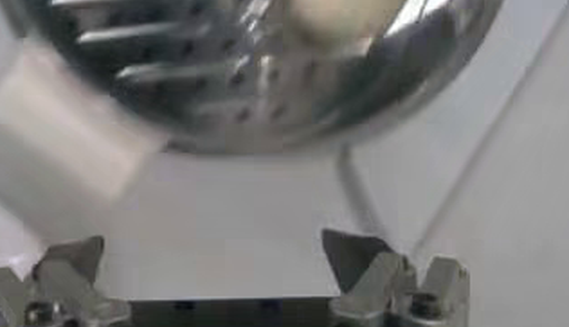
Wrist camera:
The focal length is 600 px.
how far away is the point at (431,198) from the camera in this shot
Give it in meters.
Roughly 0.569 meters.
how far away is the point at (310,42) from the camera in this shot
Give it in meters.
Roughly 0.373 meters.
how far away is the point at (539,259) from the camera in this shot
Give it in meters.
Roughly 0.610 meters.
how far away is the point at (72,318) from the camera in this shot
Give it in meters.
Roughly 0.153 meters.
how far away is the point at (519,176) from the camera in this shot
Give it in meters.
Roughly 0.603 meters.
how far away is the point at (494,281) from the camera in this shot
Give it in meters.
Roughly 0.593 meters.
